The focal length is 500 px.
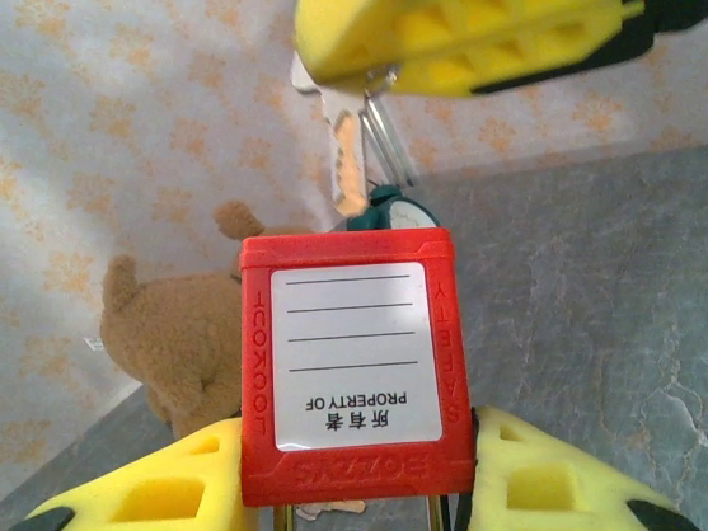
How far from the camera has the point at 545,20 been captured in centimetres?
9.1

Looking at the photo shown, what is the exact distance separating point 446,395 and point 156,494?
0.04 meters

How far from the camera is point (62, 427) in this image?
1.851ft

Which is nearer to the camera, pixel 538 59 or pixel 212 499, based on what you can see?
pixel 212 499

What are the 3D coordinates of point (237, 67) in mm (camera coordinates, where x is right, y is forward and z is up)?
(-161, 686, 273)

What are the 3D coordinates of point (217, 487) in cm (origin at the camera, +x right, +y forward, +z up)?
(-1.9, 6.9, -3.1)

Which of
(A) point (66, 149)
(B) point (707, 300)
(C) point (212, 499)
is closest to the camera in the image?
(C) point (212, 499)

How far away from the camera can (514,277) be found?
16.83 inches

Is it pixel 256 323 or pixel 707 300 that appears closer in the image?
pixel 256 323

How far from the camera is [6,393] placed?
0.53 metres

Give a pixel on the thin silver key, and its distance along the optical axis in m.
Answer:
(347, 164), 0.104 m

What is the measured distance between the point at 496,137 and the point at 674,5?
0.63 metres

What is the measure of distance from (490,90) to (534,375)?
0.25 meters

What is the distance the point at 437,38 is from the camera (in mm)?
97

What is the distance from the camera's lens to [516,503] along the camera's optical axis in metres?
0.07

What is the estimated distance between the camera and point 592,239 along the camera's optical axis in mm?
419

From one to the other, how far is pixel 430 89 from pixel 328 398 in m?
0.07

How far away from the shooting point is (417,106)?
2.479 feet

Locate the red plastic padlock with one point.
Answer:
[357, 361]
